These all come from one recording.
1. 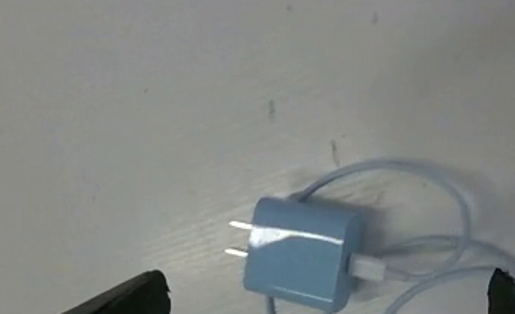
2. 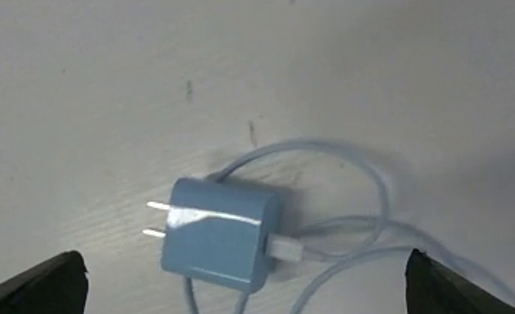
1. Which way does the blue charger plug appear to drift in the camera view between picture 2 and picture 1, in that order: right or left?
Right.
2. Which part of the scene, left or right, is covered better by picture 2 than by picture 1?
Right.
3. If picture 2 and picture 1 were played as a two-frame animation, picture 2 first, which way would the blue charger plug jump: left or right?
Right.
